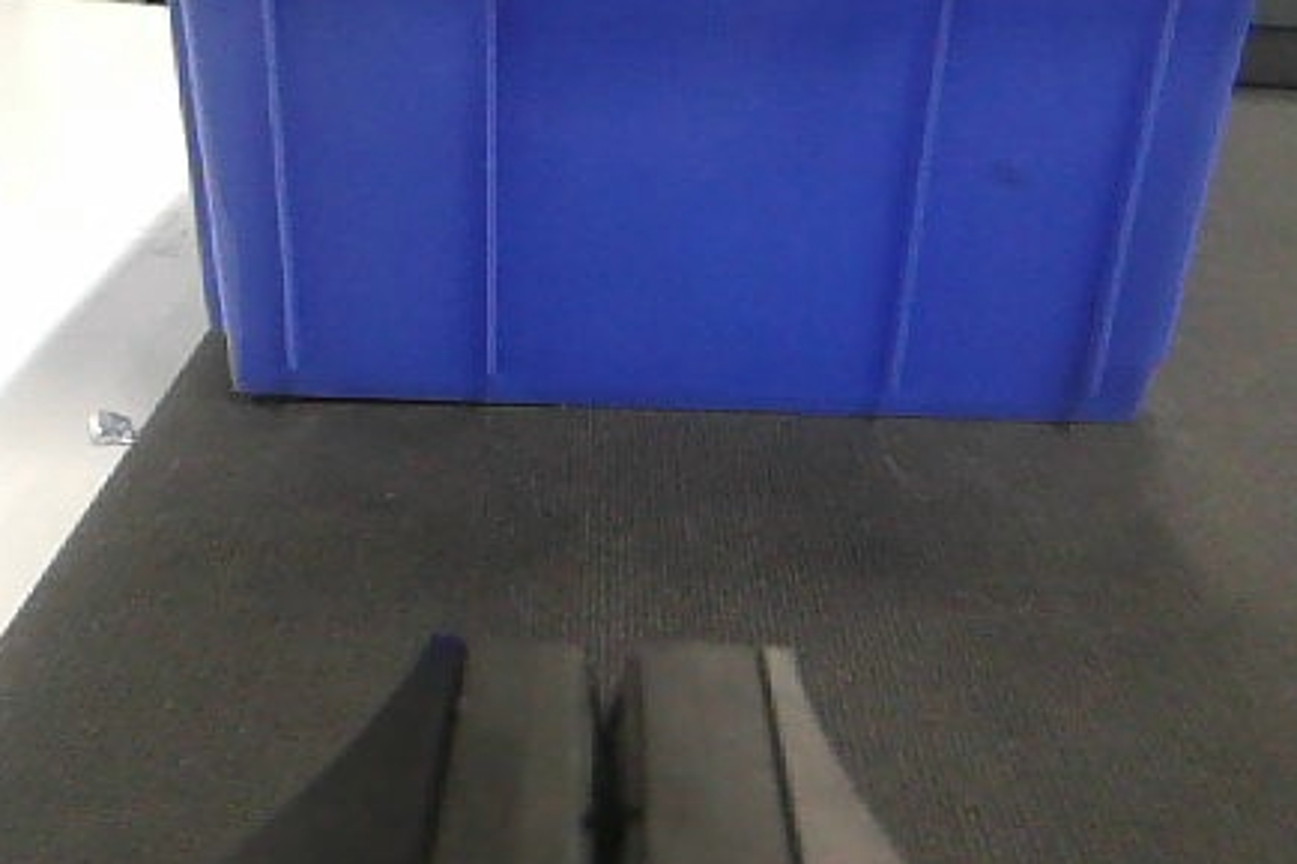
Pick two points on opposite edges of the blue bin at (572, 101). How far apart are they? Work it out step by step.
Actual size ≈ 32.4 cm
Endpoints: (179, 89), (1225, 122)
Size in the image = √((1225 − 179)² + (122 − 89)²) = 1047 px
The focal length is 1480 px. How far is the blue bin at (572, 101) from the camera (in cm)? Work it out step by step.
Depth = focal length × actual size / size in the image = 1480 × 32.4 / 1047 = 45.8 cm
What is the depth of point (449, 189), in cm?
46.6
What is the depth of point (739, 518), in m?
0.439
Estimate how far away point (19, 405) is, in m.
0.534
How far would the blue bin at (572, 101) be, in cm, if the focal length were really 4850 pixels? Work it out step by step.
Depth = focal length × actual size / size in the image = 4850 × 32.4 / 1047 = 150.1 cm
